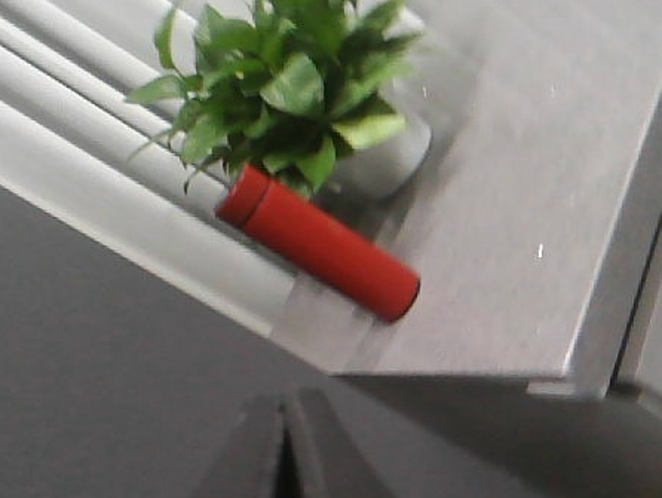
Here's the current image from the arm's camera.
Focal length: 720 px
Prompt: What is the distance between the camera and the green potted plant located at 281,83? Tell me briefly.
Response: 822 millimetres or so.

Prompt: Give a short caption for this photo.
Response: Red cylinder beside a potted plant

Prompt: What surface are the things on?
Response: They are on a smooth, pale grey surface like a ledge or counter.

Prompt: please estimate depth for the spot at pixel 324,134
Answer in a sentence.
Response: The camera is 841 millimetres from the spot at pixel 324,134.

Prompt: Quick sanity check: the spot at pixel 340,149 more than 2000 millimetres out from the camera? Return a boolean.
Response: false

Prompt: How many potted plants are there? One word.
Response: One

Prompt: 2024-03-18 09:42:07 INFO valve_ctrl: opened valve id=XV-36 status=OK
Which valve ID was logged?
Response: The logged valve ID was XV-36.

